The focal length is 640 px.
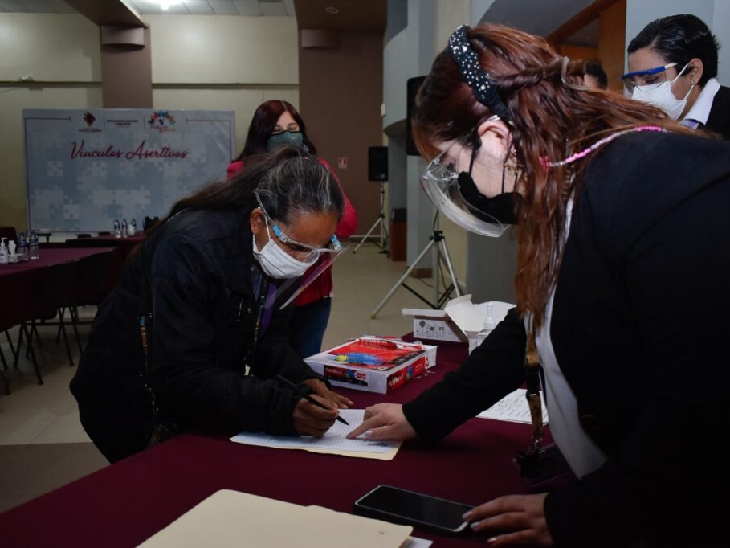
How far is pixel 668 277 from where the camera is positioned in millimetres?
603

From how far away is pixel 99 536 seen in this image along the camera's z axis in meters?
0.80

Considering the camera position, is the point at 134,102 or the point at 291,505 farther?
the point at 134,102

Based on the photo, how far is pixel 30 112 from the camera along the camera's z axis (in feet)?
31.2

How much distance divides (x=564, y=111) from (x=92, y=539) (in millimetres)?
769

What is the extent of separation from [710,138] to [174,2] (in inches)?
451

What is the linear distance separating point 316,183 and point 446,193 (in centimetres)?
48

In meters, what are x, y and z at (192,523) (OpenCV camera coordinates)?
(-0.22, 0.31, 0.80)

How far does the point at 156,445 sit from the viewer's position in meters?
1.10

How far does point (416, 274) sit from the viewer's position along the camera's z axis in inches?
312

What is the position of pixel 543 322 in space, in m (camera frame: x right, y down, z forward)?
(0.21, 0.06, 0.75)

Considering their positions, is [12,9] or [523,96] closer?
[523,96]

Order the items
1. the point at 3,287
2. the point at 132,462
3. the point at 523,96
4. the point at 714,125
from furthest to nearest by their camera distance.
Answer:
1. the point at 3,287
2. the point at 714,125
3. the point at 132,462
4. the point at 523,96

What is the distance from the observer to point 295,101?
38.7 feet

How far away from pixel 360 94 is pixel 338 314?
6964 mm

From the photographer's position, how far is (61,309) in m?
4.58

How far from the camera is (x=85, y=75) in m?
11.1

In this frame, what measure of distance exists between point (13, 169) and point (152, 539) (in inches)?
483

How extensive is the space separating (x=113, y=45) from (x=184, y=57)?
3.80 ft

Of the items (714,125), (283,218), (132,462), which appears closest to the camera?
(132,462)

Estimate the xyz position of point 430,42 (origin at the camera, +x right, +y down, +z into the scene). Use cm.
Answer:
(72, -257, 707)

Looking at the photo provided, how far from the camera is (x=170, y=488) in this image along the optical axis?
934 mm
